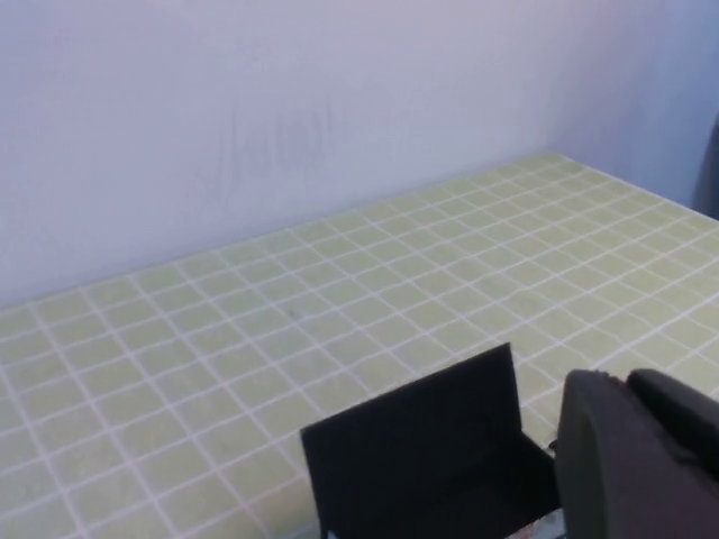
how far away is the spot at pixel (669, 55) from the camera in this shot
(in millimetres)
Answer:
~1102 mm
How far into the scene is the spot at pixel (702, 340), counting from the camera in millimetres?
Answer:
~655 mm
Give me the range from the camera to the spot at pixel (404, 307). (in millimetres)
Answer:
~691 mm
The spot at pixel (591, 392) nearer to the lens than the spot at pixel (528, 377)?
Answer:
yes
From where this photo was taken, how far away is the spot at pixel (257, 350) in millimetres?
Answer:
~625 mm
